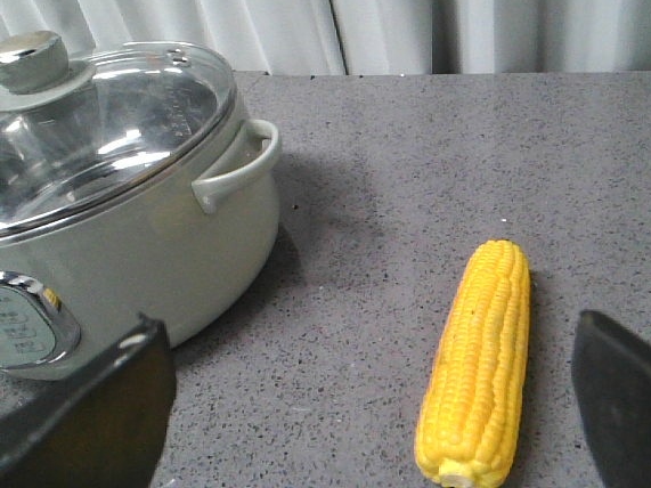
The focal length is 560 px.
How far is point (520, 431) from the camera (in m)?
0.304
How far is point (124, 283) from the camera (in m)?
0.323
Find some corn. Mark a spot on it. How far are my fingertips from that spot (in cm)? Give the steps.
Where the fingertips would meet: at (372, 354), depth ≈ 11.7 cm
Corn: at (468, 430), depth ≈ 25.9 cm
Ahead = object depth − fingertip depth = 25.9 − 11.7 = 14.2 cm
Right of the fingertips ≈ 4.5 cm
Down from the fingertips ≈ 7.3 cm
Straight-line distance = √(ahead² + right² + down²) = √(14.2² + 4.5² + 7.3²) = 16.6 cm
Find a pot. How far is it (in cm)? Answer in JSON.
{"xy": [140, 200], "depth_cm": 30.9}
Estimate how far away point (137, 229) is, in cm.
31.4
